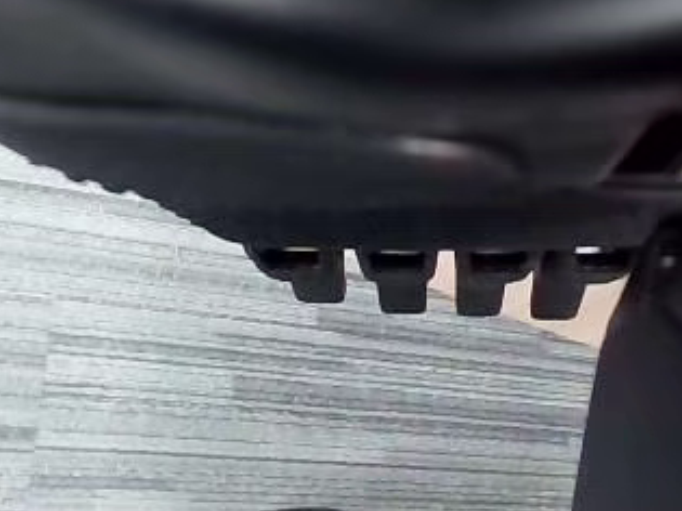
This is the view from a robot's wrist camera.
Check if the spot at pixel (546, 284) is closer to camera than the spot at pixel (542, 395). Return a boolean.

true

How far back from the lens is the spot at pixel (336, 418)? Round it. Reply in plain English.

Seen from the camera, the spot at pixel (336, 418) lies at a depth of 61cm.

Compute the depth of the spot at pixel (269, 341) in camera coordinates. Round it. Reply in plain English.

The distance between the camera and the spot at pixel (269, 341) comes out to 62cm.

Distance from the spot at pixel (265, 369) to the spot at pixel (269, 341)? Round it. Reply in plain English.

From the spot at pixel (269, 341) to the spot at pixel (265, 369) it is 3cm.

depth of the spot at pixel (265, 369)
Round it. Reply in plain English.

From the viewpoint of this photo, the spot at pixel (265, 369) is 61cm away.

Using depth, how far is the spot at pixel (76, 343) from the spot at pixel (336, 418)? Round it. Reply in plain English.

The distance separating the spot at pixel (76, 343) and the spot at pixel (336, 418) is roughly 23cm.

